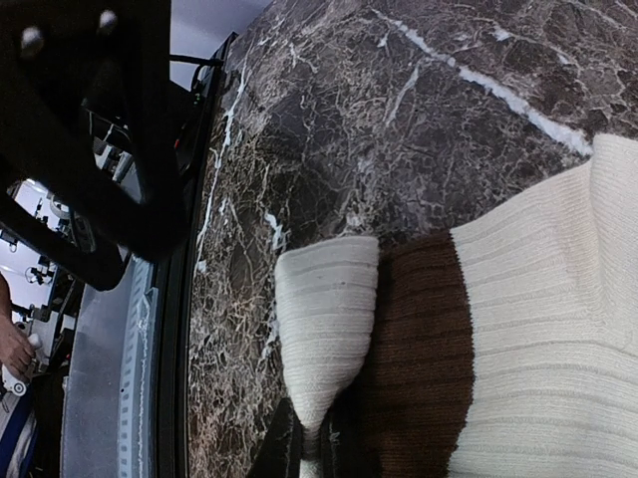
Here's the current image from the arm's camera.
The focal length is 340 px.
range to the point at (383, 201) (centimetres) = 12.3
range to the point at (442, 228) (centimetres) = 10.2
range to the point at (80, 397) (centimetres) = 36.6
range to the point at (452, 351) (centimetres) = 8.2
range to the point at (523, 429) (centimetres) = 6.0
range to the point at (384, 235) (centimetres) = 11.7
